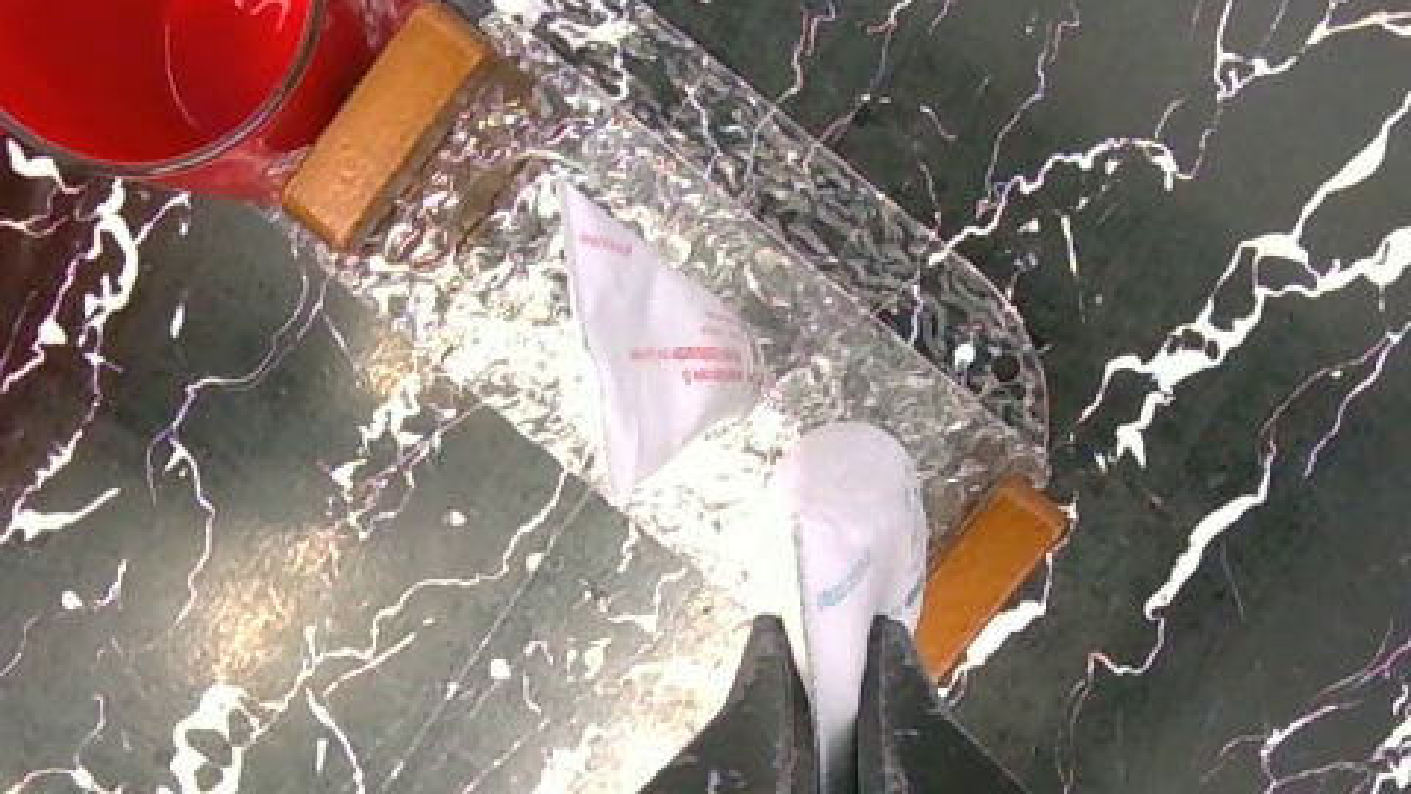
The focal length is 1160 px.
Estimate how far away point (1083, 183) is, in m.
0.339
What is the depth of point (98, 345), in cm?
34.7
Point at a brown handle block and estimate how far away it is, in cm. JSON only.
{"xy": [398, 113], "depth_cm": 25.7}
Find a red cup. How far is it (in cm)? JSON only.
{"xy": [157, 1], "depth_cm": 31.3}
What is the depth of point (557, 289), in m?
0.274
